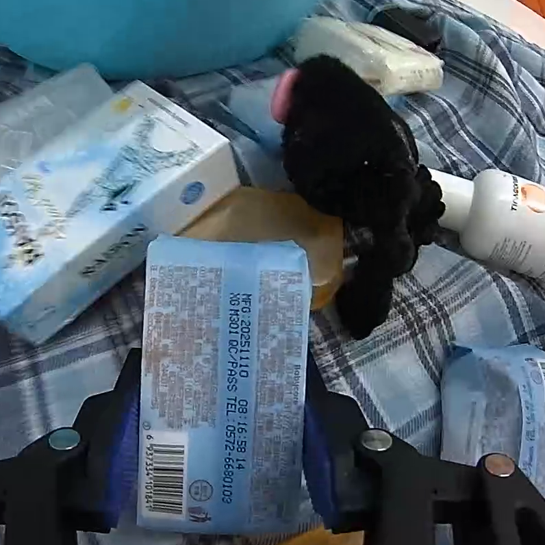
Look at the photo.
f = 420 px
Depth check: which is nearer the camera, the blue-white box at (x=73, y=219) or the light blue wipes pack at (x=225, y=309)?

the light blue wipes pack

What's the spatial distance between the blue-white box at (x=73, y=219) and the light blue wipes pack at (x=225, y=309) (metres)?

roughly 0.056 metres

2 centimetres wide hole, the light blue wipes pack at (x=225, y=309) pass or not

nope

